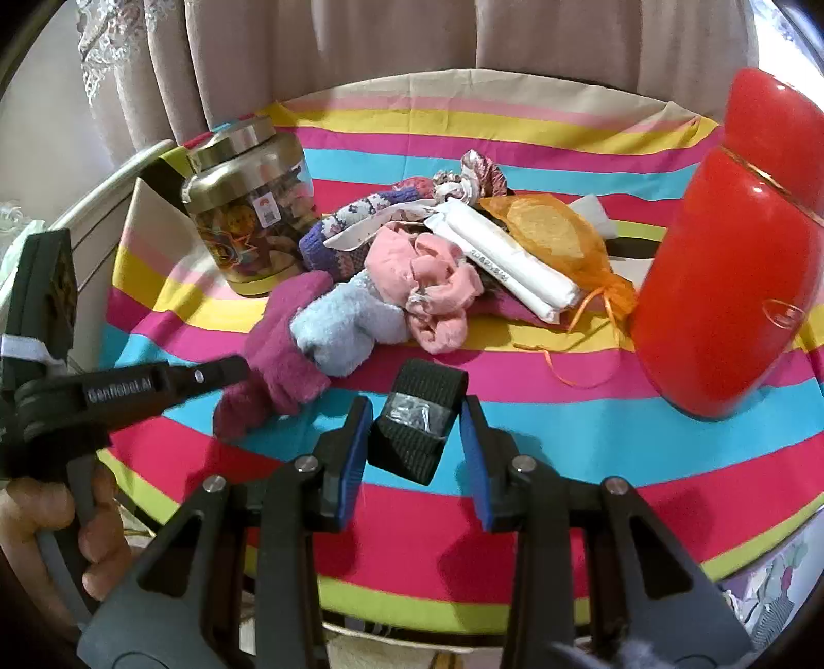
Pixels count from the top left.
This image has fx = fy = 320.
[request] Can you tell how far the pink cloth @ (425,275) is from the camera? (Unit: millimetres)
[reply] 208 mm
[request] Before I do anything, I need to know how wide the pink cloth @ (425,275) is. (Unit: millimetres)
[reply] 59 mm
[request] How far would I have to move to get from the magenta glove @ (281,382) to the pink cloth @ (425,275) in a straight line? (Unit: millimetres)
[reply] 115 mm
[request] Could you estimate how far the magenta glove @ (281,382) is from the camera? (Unit: millimetres)
[reply] 182 mm
